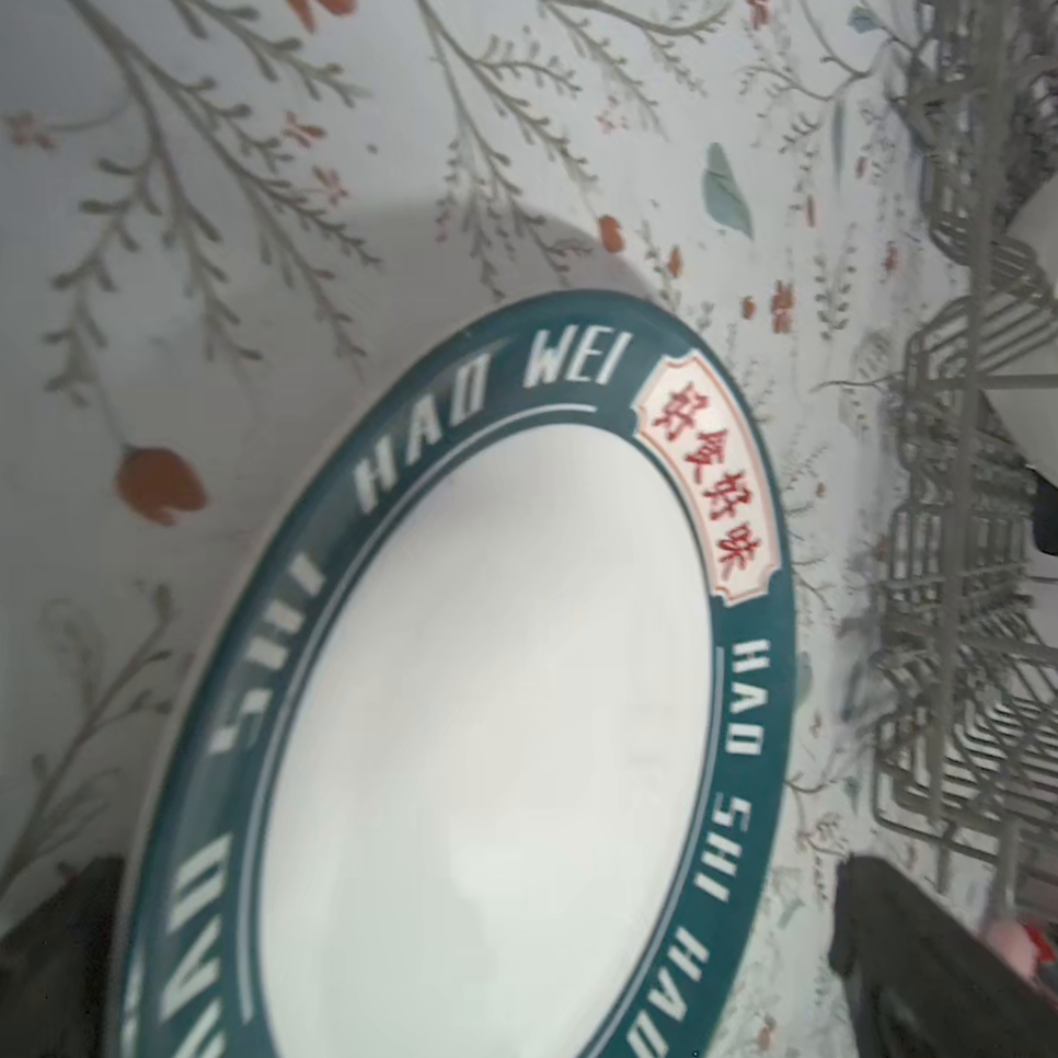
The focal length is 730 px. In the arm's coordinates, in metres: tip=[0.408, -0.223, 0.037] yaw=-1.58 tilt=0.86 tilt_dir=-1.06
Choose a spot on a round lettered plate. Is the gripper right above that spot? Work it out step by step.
Round lettered plate: pixel (483, 736)
Going straight down, the gripper lands at: (378, 812)
Gap right in the picture ~ 0.023 m
Gap up in the picture ~ 0.005 m
Picture right, in the arm's axes = (cos(yaw), sin(yaw)) = (cos(-1.58), sin(-1.58)) = (-0.009, -1.000)
Picture up, in the arm's axes = (-sin(yaw), cos(yaw)) = (1.000, -0.009)
Move = gap right * picture right + gap up * picture up = 0.023 * (-0.009, -1.000) + 0.005 * (1.000, -0.009) = (0.005, -0.023) m
Target = tip + move = (0.408, -0.223) + (0.005, -0.023) = (0.413, -0.246) m
Distance to move = sqrt(0.005**2 + (-0.023)**2) = 0.024 m
Lined up (within 0.02 m)? 0.024 >= 0.02, so no
